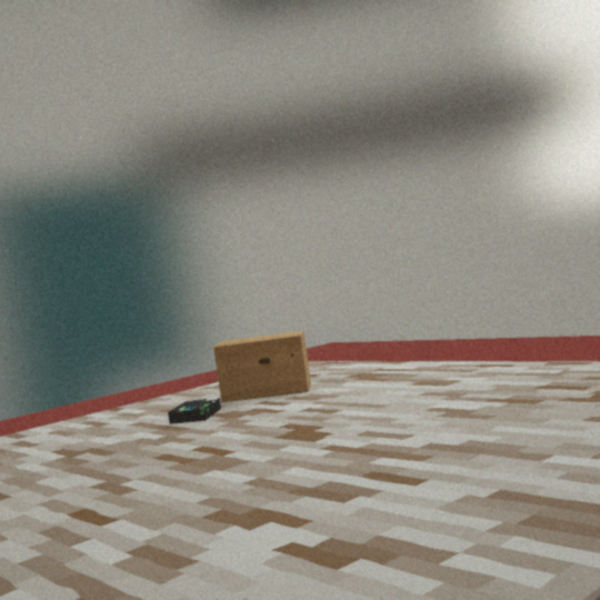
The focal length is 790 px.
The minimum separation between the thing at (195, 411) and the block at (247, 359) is 5.1 cm.
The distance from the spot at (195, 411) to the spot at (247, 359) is 13.9 cm.
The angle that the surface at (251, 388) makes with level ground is 90 degrees.
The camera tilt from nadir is 87 degrees.
